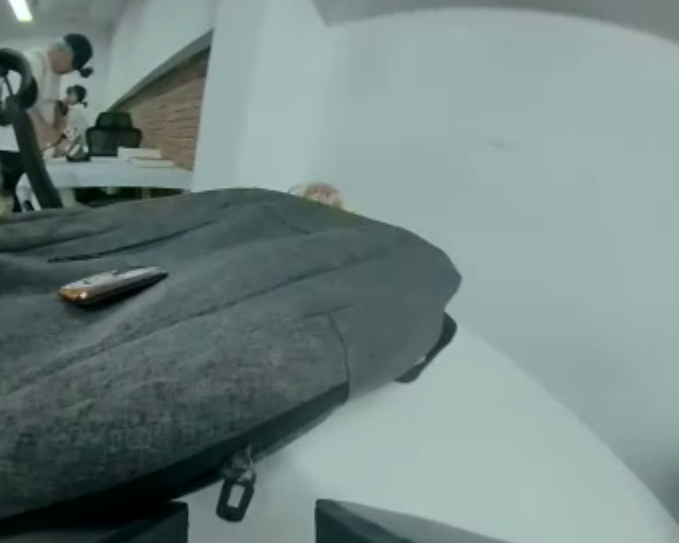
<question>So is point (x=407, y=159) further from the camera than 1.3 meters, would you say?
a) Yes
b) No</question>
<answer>b</answer>
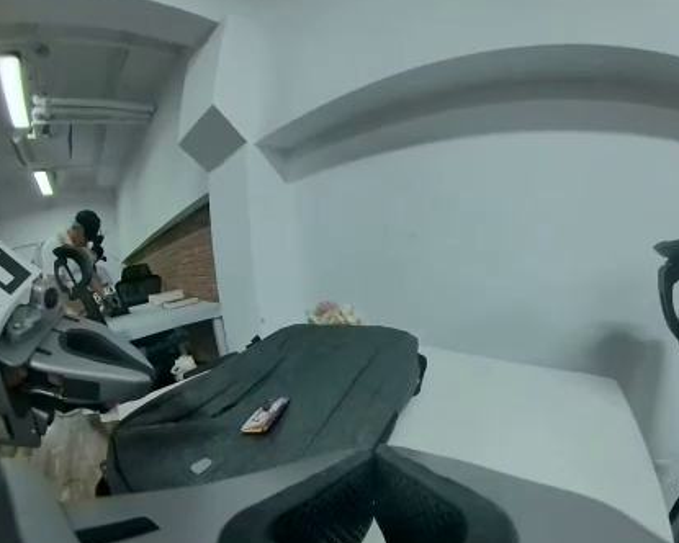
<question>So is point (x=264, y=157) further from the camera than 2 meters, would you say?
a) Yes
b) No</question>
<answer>b</answer>
